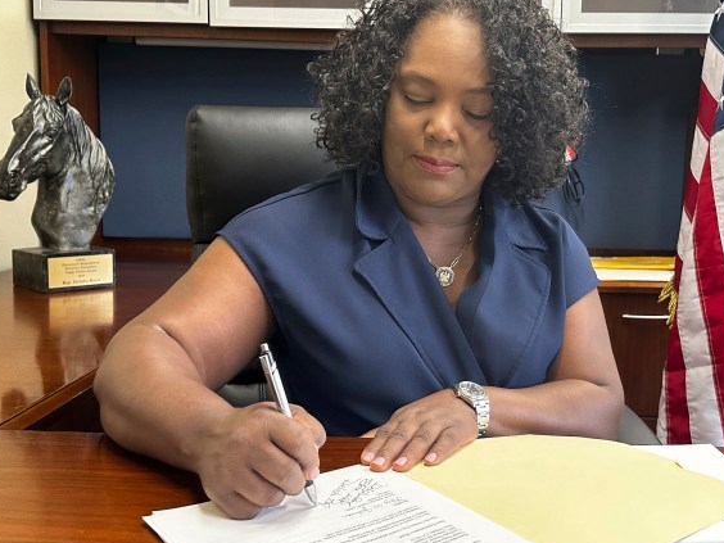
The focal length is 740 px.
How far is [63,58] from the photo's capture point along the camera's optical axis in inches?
97.8

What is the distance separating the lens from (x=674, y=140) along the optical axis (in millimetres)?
2575

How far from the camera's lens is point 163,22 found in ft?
7.66

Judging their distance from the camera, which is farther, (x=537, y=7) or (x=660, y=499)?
(x=537, y=7)

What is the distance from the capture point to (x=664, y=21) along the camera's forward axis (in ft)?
7.15

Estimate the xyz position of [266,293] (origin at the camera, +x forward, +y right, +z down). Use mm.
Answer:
(1068, -133, 30)

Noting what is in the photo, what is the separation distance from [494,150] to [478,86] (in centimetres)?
11

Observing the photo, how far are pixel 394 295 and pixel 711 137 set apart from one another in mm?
1142

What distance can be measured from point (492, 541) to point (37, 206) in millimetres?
1649

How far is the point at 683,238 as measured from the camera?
1840 millimetres

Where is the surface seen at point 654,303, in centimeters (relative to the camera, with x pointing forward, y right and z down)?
(219, 89, 10)

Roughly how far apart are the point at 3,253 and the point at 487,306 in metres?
1.70

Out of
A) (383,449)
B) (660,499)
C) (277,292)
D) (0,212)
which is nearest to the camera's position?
(660,499)

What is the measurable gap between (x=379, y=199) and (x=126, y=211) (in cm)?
188

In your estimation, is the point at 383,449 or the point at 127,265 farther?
the point at 127,265

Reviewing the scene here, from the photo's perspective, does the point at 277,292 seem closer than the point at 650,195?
Yes

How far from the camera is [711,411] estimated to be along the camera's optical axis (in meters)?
1.74

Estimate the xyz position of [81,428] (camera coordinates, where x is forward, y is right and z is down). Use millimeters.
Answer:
(1346, -478, 267)

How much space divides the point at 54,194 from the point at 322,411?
110cm

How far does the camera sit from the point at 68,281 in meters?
1.93

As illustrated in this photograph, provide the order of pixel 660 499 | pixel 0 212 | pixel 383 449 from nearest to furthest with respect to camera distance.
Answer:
pixel 660 499 → pixel 383 449 → pixel 0 212

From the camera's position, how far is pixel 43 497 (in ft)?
2.22

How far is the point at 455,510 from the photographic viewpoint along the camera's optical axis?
0.63m
